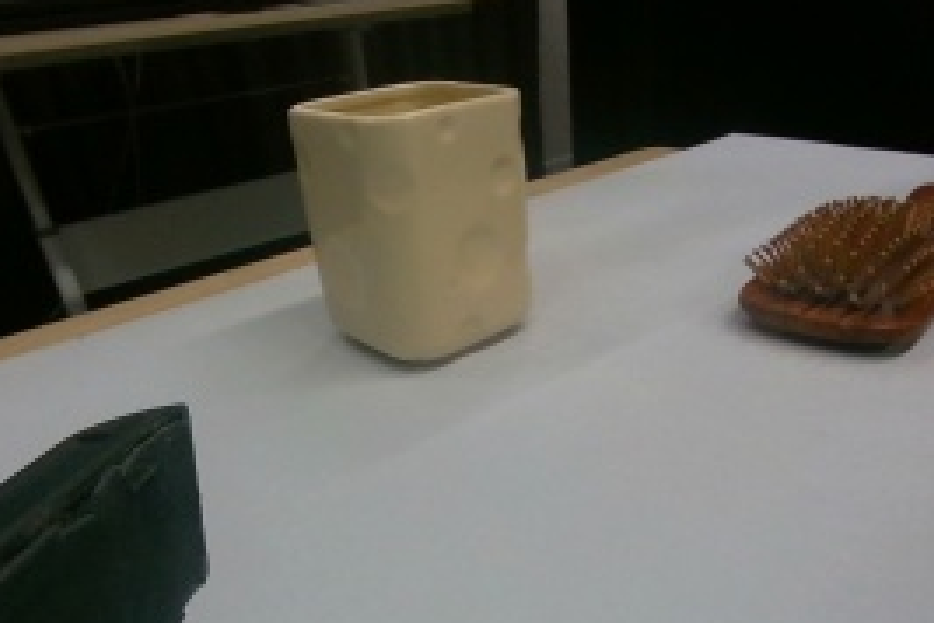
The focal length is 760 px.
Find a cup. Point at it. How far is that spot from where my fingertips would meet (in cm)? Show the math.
Where the fingertips would meet: pixel (568, 460), depth ≈ 11.4 cm
Cup: pixel (414, 215), depth ≈ 31.0 cm
Ahead = object depth − fingertip depth = 31.0 − 11.4 = 19.6 cm
Right of the fingertips ≈ -4.6 cm
Down from the fingertips ≈ -8.7 cm
Total distance = √(ahead² + right² + down²) = √(19.6² + (-4.6)² + (-8.7)²) = 21.9 cm
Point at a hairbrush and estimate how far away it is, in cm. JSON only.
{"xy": [862, 267], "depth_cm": 34.2}
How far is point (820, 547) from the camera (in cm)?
22.9
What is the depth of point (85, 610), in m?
0.067
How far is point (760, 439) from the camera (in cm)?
28.2
